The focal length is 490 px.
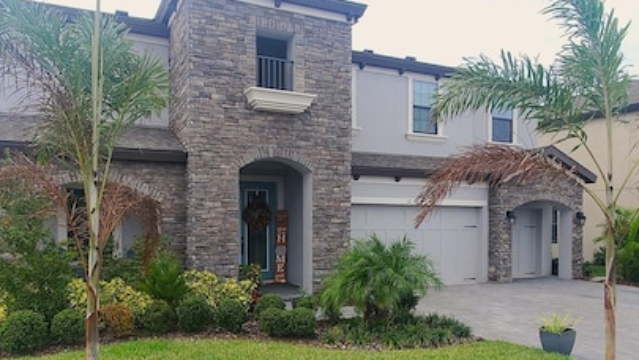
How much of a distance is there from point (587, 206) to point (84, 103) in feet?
73.7

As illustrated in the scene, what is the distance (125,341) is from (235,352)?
209 centimetres

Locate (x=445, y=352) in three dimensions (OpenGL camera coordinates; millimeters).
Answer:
(1960, -2689, -7403)

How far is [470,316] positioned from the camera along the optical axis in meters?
10.9

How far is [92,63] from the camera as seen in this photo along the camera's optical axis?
389 cm

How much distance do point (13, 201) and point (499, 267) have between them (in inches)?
549

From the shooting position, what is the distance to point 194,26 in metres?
11.3

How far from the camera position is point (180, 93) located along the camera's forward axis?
39.6ft

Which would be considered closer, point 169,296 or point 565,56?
point 565,56

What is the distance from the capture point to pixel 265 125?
1193 centimetres

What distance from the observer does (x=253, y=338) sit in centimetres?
840

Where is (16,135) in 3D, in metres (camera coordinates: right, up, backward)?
(-6.68, 0.97, -10.85)

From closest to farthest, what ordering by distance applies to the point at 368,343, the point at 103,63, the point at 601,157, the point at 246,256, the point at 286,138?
the point at 103,63, the point at 368,343, the point at 286,138, the point at 246,256, the point at 601,157

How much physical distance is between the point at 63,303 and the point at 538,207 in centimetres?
1605

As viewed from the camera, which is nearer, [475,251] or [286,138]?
[286,138]

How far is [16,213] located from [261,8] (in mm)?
7054

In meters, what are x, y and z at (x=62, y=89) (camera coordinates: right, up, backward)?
(-2.14, 0.75, -4.13)

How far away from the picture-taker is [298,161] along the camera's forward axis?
12.2 meters

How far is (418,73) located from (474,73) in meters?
11.6

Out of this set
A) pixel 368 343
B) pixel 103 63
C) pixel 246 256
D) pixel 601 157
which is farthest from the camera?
pixel 601 157

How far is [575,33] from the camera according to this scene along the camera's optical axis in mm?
4855

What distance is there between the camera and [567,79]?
4.89m

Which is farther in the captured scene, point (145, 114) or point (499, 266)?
point (499, 266)
